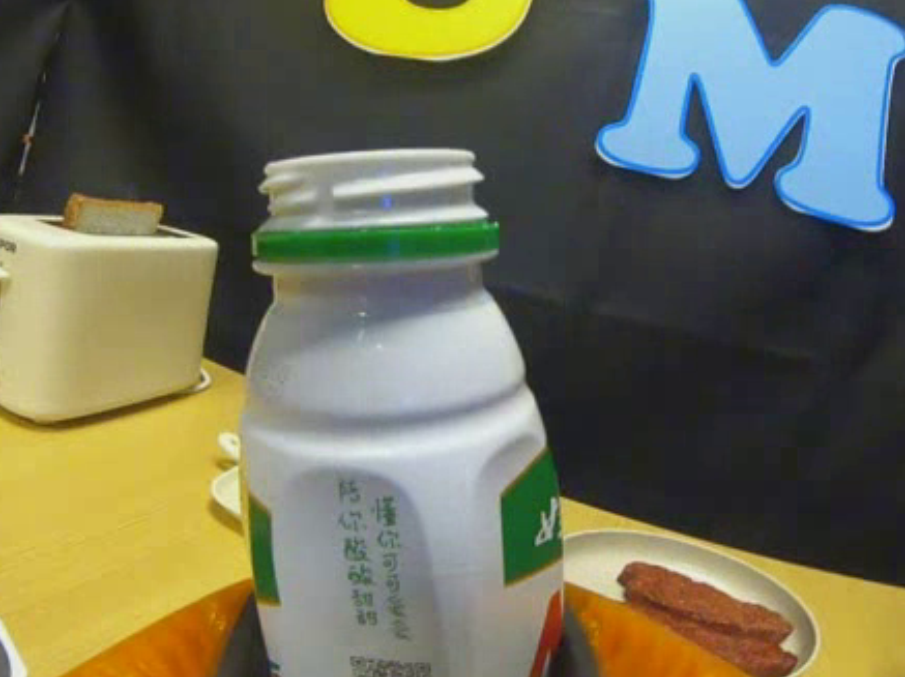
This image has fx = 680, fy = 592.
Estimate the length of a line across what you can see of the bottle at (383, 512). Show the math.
Real size ≈ 4.7 cm
Edge pixels: (245, 523), (557, 500)
Size in pixels = sqrt((557 - 245)^2 + (523 - 500)^2) = 313 px
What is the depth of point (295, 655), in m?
0.096
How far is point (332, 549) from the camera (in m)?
0.089
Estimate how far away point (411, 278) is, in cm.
8.9
